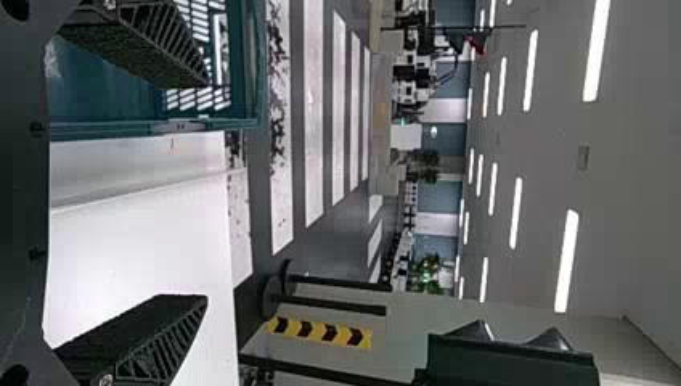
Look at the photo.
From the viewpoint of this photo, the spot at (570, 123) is 4.0 m away.
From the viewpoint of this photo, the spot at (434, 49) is 9.6 m away.
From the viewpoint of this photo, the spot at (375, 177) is 6.9 m away.
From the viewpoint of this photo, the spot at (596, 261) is 3.2 m away.
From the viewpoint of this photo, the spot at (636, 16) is 2.8 m away.
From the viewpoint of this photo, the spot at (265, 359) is 1.8 m away.
